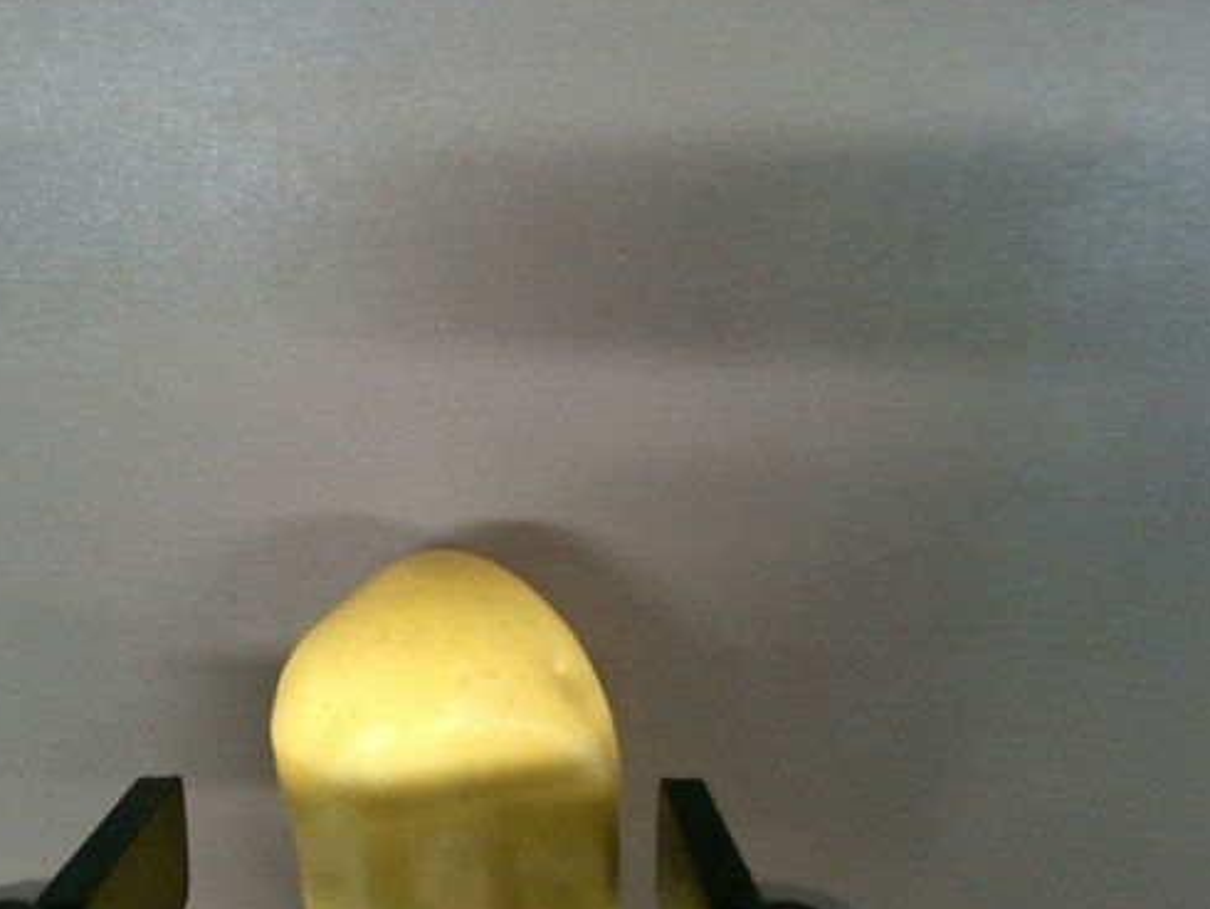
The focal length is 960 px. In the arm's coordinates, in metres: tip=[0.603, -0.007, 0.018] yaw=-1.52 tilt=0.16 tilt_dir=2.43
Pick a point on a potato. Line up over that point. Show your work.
Potato: pixel (450, 818)
Where the gripper would land: (421, 854)
Error right in the picture: about 0.011 m
Error up in the picture: about 0.028 m
Picture right, in the arm's axes = (cos(yaw), sin(yaw)) = (cos(-1.52), sin(-1.52)) = (0.051, -0.999)
Picture up, in the arm's axes = (-sin(yaw), cos(yaw)) = (0.999, 0.051)
Move = error right * picture right + error up * picture up = 0.011 * (0.051, -0.999) + 0.028 * (0.999, 0.051) = (0.029, -0.010) m
Target = tip + move = (0.603, -0.007) + (0.029, -0.010) = (0.632, -0.017) m
Length of the move = sqrt(0.029^2 + (-0.010)^2) = 0.031 m
Lined up to begin with (within 0.02 m)? 0.031 >= 0.02, so no
